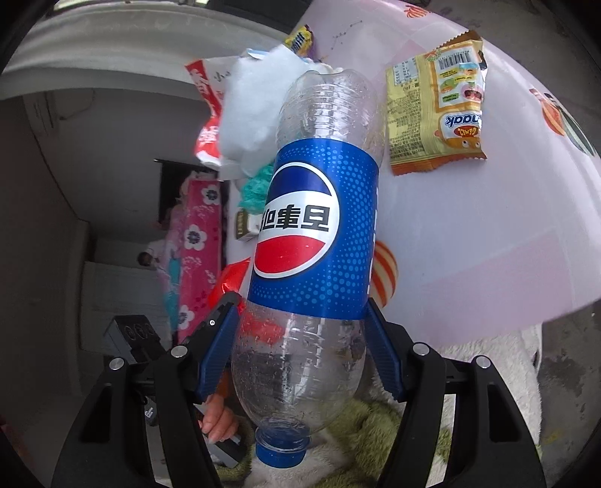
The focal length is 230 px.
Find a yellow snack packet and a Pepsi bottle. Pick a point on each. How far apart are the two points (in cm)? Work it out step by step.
Yellow snack packet: pixel (437, 88), depth ≈ 10.0 cm
Pepsi bottle: pixel (299, 348), depth ≈ 8.2 cm
Offset in the image plane ≈ 16.5 cm
Depth offset = 10.0 − 8.2 = 1.8 cm
Distance = √(offset in the image plane² + depth offset²) = √(16.5² + 1.8²) = 16.6 cm
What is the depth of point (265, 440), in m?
0.08
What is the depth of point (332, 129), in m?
0.11
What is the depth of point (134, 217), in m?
2.98
